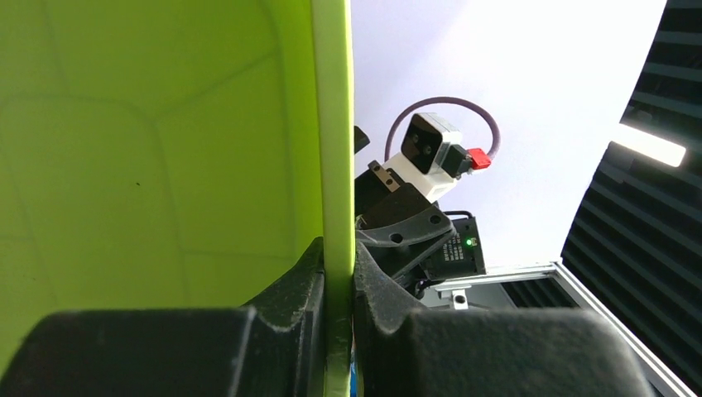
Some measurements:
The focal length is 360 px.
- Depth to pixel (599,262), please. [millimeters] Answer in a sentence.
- Along the camera's viewing axis, pixel (599,262) is 2509 mm out.
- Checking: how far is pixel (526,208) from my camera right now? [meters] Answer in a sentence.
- The range from the camera to pixel (526,208) is 0.903 m.
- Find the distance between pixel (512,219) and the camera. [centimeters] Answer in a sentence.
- From where the picture was taken, pixel (512,219) is about 91.9 cm away.
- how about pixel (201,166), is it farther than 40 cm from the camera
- no
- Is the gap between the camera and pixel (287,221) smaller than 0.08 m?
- no
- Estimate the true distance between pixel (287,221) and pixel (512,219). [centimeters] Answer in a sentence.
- Measured in 3D, the distance from pixel (287,221) to pixel (512,219) is 87.3 cm.
